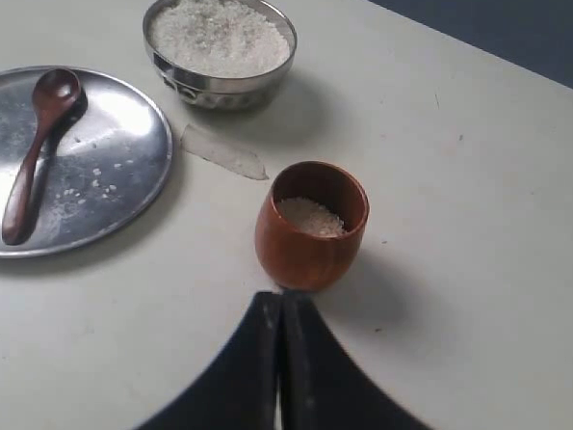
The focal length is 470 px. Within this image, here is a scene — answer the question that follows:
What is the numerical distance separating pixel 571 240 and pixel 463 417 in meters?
0.205

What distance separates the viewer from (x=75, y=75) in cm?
42.8

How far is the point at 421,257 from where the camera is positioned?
0.387 meters

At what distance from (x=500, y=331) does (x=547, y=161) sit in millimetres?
215

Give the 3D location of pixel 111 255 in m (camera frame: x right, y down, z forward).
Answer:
(-0.127, 0.029, 0.346)

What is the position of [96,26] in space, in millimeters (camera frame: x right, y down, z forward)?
(-202, -201, 504)

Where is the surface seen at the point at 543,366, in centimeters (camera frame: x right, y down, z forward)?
(18.4, 10.8, 34.8)

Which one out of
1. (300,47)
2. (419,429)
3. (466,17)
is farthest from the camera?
(466,17)

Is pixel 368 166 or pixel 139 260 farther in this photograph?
pixel 368 166

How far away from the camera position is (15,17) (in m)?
0.493

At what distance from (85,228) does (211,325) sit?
117 millimetres

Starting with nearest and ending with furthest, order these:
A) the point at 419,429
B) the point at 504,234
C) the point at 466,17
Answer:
1. the point at 419,429
2. the point at 504,234
3. the point at 466,17

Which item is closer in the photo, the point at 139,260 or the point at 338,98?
the point at 139,260

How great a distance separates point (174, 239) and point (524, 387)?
0.270 metres

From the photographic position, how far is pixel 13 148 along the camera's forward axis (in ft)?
1.256

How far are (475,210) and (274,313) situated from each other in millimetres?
368

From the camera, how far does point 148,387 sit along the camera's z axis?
297 millimetres

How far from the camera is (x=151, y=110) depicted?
422 mm

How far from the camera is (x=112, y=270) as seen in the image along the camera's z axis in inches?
13.35

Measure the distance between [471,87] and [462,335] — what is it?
310mm

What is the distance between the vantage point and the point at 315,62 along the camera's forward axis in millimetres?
526

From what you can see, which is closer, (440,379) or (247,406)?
(247,406)

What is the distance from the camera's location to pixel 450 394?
32.4 centimetres
